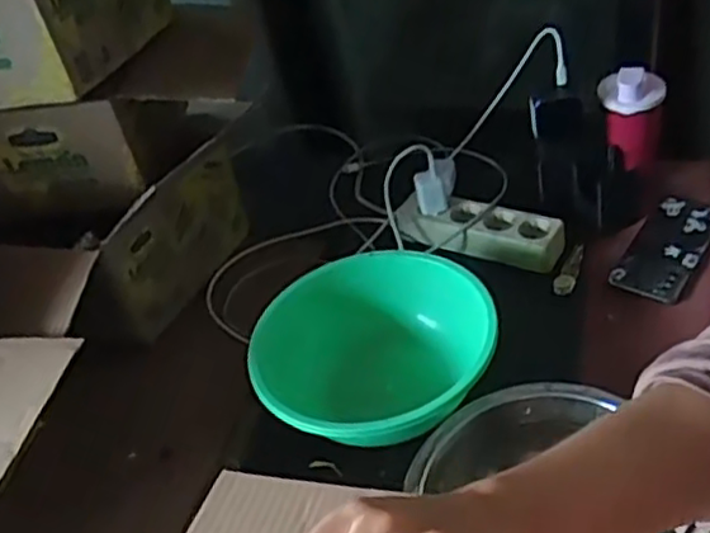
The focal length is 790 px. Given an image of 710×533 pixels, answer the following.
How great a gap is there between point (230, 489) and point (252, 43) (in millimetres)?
674

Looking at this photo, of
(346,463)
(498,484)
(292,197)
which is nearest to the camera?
(498,484)

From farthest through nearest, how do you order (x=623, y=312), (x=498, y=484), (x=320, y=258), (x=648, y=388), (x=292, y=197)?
1. (x=292, y=197)
2. (x=320, y=258)
3. (x=623, y=312)
4. (x=648, y=388)
5. (x=498, y=484)

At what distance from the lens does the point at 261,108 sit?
111.3cm

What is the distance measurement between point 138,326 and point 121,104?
0.739 feet

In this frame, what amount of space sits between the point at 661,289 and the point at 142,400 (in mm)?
556

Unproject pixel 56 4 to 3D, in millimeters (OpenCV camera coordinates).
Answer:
(-261, -230, 763)

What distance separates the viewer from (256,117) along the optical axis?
112.0 centimetres

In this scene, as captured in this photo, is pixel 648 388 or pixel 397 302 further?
pixel 397 302

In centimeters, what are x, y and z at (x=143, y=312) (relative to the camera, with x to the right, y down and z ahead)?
(-22.0, 5.1, 87.3)

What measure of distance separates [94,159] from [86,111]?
60mm

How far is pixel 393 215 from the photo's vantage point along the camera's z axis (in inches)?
37.63

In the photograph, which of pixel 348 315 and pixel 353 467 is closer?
pixel 353 467

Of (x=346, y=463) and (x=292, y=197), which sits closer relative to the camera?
(x=346, y=463)

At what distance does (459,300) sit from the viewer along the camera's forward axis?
78.7cm

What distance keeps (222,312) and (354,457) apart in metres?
0.291

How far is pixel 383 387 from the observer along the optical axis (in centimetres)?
80.0

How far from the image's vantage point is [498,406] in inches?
26.59

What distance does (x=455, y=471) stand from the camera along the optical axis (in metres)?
0.678

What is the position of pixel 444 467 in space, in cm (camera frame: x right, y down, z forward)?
(7.9, 17.6, 67.8)

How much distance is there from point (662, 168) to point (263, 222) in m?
0.576

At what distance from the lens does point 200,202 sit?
37.87 inches

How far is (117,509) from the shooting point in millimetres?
762
